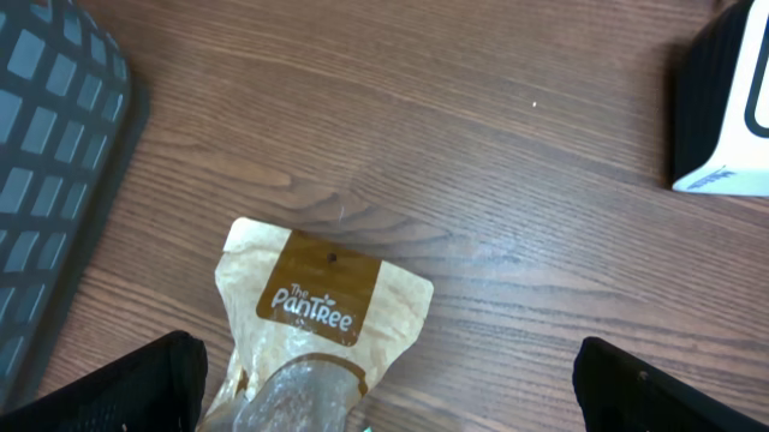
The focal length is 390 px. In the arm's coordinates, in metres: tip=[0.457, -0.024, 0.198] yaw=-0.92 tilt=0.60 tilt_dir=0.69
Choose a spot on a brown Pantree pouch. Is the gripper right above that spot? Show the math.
Brown Pantree pouch: pixel (327, 306)
Spot straight below the gripper: (390, 303)
Offset right in the image ≈ -0.041 m
Offset up in the image ≈ -0.001 m
Image right, in the arm's axes = (cos(yaw), sin(yaw)) = (cos(-0.92), sin(-0.92)) = (0.606, -0.796)
Image up, in the arm's axes = (-sin(yaw), cos(yaw)) = (0.796, 0.606)
Move = offset right · image right + offset up · image up = -0.041 · (0.606, -0.796) + (-0.001) · (0.796, 0.606) = (-0.026, 0.032) m
New position = tip + move = (0.457, -0.024) + (-0.026, 0.032) = (0.431, 0.008) m
Length of the move = √((-0.026)² + 0.032²) = 0.041 m
Lined up (within 0.02 m)? 0.041 ≥ 0.02, so no
